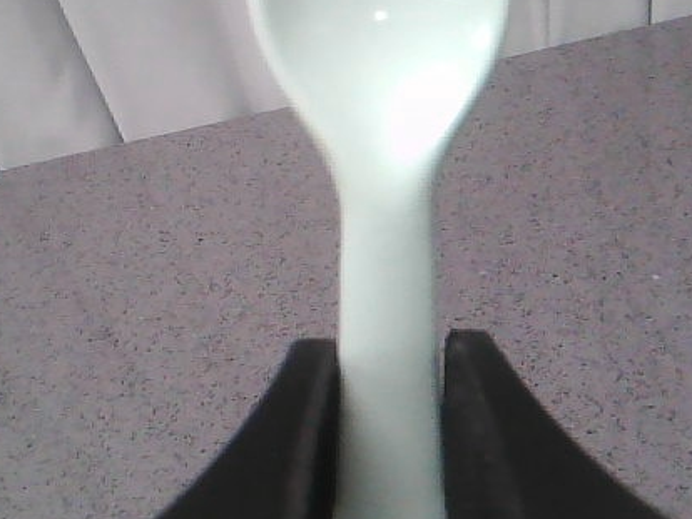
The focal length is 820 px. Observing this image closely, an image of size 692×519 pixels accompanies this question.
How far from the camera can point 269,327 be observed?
56.9 cm

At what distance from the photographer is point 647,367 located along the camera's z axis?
1.583 feet

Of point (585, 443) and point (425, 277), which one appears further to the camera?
point (585, 443)

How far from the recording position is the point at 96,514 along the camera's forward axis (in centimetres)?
49.9

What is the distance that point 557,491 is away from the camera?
8.0 centimetres

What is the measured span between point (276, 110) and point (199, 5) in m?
0.12

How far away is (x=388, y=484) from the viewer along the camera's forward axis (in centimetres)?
10.1

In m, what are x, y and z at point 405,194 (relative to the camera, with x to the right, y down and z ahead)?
(0.009, -0.009, 0.119)

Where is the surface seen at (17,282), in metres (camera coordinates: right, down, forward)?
(-0.254, 0.017, 0.661)

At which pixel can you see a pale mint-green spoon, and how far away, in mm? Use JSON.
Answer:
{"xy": [380, 19], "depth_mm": 129}

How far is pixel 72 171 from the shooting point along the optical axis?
754 millimetres

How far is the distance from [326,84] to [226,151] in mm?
611

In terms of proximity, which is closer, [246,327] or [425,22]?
[425,22]

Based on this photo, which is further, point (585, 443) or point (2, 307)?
point (2, 307)

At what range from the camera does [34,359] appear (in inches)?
23.48

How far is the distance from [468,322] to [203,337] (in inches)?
7.17

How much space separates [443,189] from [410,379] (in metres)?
0.54

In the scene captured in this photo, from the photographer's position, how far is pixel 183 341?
57.8cm
